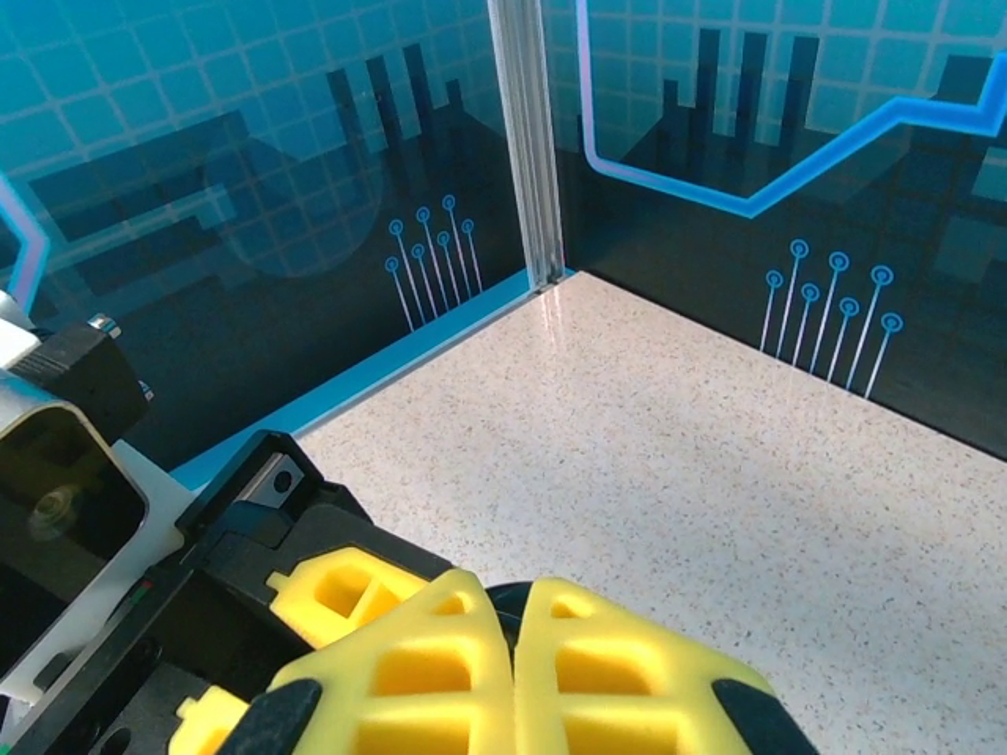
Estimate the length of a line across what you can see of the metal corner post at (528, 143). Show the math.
Actual size ≈ 5.3 cm
Edges: (509, 146), (552, 140)
Size in the image = √((552 − 509)² + (146 − 140)²) = 43 px
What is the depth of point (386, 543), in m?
0.135
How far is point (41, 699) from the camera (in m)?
0.122
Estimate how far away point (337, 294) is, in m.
0.687
